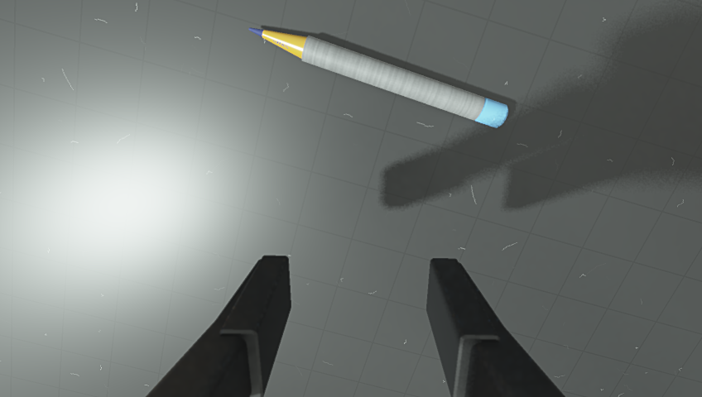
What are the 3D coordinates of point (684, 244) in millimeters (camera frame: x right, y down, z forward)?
(154, 21, 163)

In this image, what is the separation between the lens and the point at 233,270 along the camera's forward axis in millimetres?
171

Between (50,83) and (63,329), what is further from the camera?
(63,329)

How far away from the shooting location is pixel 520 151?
6.00 inches

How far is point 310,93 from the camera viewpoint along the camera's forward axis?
148 mm

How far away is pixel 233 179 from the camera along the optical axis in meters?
0.159

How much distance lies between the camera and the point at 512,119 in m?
0.149

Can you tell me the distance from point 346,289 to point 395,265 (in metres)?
0.027

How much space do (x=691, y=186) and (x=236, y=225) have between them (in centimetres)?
20.5

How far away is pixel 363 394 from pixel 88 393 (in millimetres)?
152

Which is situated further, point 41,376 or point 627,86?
point 41,376

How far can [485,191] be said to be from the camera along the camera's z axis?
15.8cm

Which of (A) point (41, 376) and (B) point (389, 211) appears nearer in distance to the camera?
(B) point (389, 211)

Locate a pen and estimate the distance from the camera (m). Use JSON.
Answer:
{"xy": [389, 77], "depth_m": 0.136}

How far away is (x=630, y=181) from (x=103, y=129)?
232 millimetres

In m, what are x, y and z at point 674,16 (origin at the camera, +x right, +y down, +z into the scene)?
(0.125, -0.070, 0.137)

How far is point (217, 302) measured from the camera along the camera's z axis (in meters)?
0.177

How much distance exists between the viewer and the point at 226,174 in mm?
158
